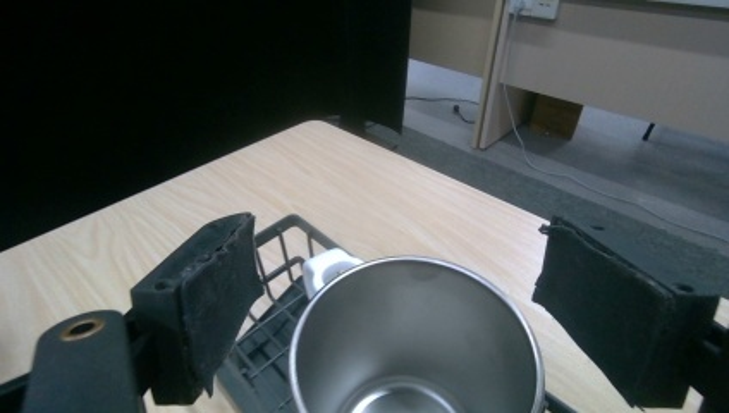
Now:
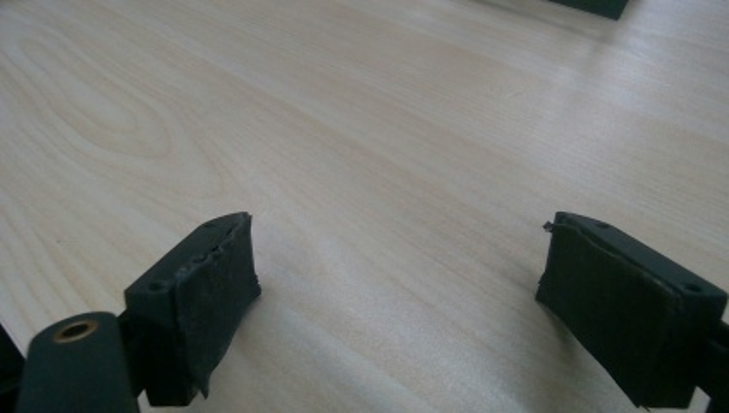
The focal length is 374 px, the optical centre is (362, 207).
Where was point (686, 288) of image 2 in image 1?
on the gripper
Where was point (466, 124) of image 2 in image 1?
out of view
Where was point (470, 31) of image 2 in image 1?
out of view
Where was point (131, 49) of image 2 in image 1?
out of view
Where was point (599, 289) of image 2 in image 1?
on the gripper
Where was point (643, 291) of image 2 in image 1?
on the gripper
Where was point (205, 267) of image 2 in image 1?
on the gripper
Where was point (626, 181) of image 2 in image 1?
out of view
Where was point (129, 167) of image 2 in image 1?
out of view
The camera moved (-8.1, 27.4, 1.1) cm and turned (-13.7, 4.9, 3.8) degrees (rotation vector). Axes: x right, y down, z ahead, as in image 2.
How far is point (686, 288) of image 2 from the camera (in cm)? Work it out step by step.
Match in image 1: it moves with the camera, so can't triangulate
Depth by eye: about 5.7 cm
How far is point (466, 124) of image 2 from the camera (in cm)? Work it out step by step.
Match in image 1: out of view, so can't triangulate
Depth by eye: about 14.5 cm
